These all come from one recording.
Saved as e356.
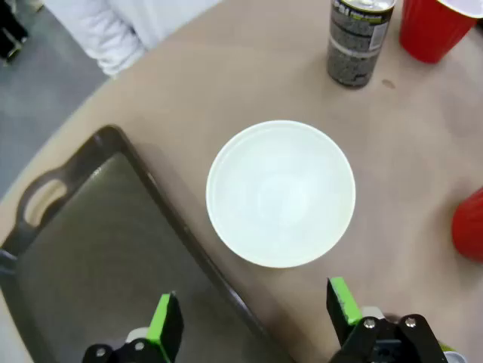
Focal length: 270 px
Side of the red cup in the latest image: right.
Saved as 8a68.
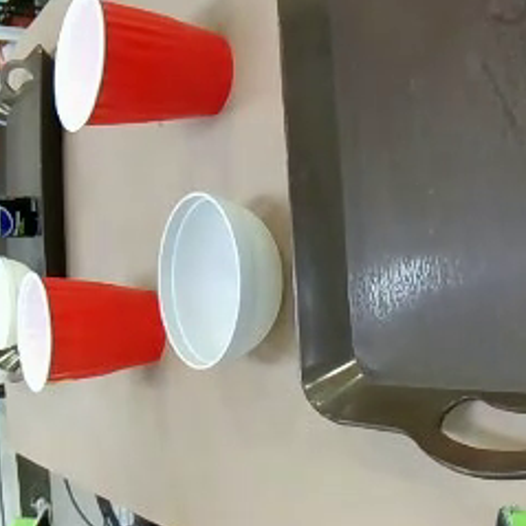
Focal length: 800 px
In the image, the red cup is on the left.
